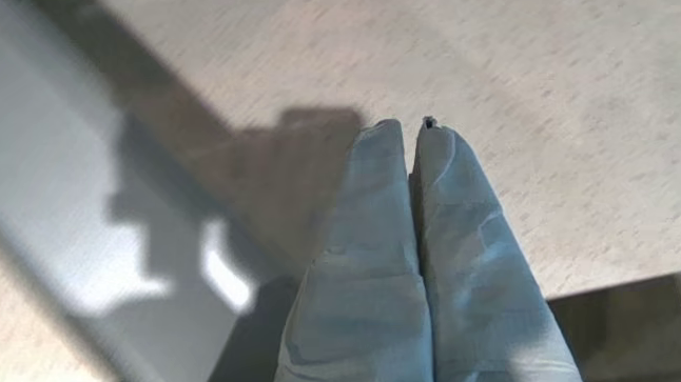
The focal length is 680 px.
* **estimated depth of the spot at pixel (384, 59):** 41.6 centimetres
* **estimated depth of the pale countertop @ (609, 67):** 41.0 centimetres
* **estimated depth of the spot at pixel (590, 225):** 38.8 centimetres
